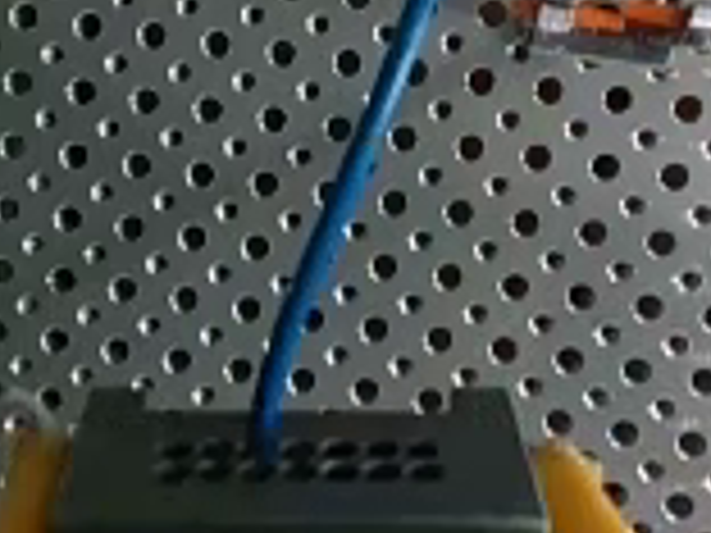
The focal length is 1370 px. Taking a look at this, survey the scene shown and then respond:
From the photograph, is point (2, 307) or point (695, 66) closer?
point (695, 66)

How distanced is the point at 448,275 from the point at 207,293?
75 mm

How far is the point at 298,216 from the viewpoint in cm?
42.6

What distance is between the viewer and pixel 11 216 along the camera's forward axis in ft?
1.406

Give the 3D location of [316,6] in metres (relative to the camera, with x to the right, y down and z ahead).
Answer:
(-0.012, -0.077, 0.409)

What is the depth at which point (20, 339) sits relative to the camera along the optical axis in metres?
0.433

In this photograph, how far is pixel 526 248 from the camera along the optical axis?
0.417 meters

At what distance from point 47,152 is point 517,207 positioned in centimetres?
14.5

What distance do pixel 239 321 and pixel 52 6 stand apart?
0.112 m

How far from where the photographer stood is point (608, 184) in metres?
0.412

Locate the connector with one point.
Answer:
[303, 476]

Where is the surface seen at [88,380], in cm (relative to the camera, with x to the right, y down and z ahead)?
(-8.6, 3.7, 43.8)

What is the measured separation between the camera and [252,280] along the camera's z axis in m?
0.424

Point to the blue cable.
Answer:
(380,129)

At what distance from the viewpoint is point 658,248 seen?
41.9 centimetres

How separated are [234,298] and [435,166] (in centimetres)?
7.4

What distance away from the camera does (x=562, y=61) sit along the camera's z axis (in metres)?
0.407
